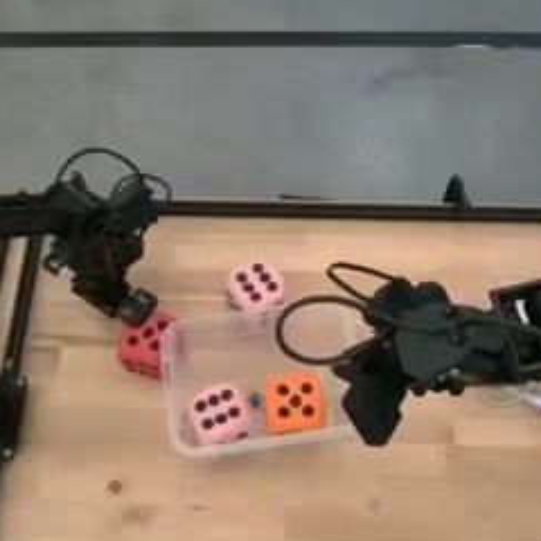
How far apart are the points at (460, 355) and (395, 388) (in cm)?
13.5
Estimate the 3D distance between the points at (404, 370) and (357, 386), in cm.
5.4
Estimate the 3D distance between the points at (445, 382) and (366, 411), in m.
0.08
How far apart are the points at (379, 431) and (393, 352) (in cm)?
7.5
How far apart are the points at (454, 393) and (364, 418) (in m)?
0.09
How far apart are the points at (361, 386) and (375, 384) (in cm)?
1.3
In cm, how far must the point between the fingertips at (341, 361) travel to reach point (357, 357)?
1.8
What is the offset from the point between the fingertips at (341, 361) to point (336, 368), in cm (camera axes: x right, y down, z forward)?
-0.6, 0.6, -1.9
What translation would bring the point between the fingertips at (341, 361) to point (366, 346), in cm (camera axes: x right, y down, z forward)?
2.4, -1.7, -1.8
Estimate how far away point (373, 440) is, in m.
0.66
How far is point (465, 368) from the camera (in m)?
0.57
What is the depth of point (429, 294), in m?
0.73
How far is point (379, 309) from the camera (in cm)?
64.2
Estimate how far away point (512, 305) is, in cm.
59.1
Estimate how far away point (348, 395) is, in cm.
65.2
